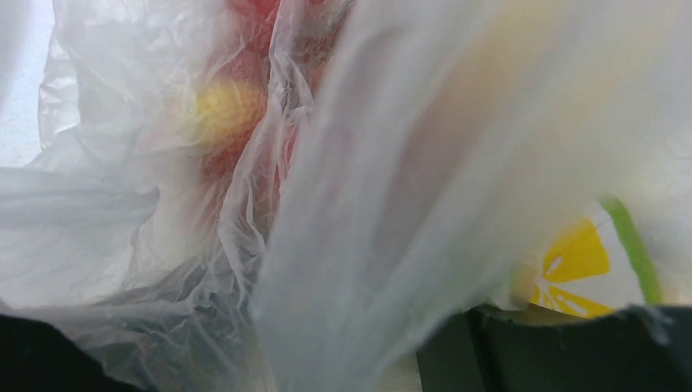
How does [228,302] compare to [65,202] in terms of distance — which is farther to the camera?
[65,202]

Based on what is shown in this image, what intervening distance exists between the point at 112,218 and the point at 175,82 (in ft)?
0.225

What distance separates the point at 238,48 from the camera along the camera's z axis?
6.48 inches

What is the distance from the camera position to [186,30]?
162 millimetres

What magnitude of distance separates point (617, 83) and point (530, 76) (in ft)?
0.157

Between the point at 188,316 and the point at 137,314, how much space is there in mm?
17

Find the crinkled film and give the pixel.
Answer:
[392,203]

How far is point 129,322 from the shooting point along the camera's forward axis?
0.201ft

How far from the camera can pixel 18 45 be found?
0.514ft

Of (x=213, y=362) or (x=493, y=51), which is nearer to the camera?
(x=213, y=362)

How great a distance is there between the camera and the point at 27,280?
0.154m

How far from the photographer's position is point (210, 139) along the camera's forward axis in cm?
16.0

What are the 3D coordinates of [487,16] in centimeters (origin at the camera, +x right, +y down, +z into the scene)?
(7.6, -9.8, 18.6)

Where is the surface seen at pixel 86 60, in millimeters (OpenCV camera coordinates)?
(-118, -65, 161)

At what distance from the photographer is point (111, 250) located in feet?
0.523

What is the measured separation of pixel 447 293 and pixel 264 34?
0.468 ft

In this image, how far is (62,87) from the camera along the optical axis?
0.161 meters

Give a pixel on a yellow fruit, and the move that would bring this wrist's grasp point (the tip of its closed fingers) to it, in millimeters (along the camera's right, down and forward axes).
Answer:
(229, 110), offset (-47, -58, 12)

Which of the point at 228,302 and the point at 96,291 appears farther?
the point at 96,291
